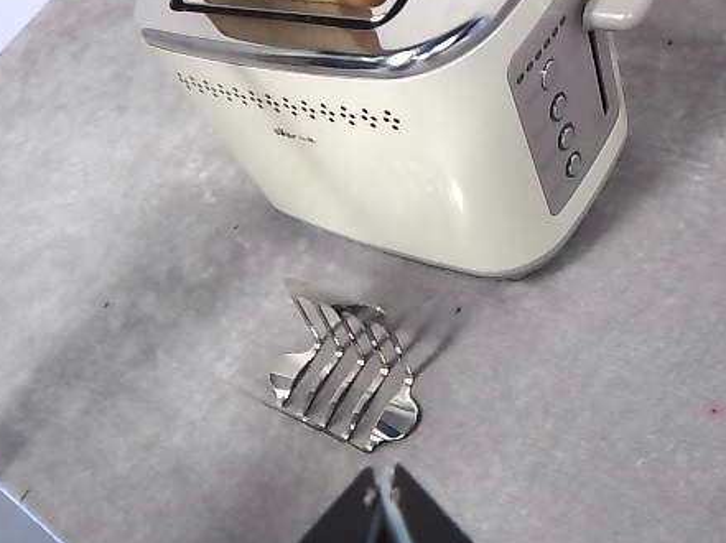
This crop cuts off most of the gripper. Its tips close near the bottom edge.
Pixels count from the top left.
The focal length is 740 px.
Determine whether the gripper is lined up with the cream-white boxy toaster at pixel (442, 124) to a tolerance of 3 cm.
No
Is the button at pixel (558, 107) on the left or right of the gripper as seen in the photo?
right
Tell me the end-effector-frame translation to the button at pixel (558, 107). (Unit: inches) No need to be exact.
3 to the right; 2 up; 11 forward
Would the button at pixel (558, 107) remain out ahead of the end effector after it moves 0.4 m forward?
No
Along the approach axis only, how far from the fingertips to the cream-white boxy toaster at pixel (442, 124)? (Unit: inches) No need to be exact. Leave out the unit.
10
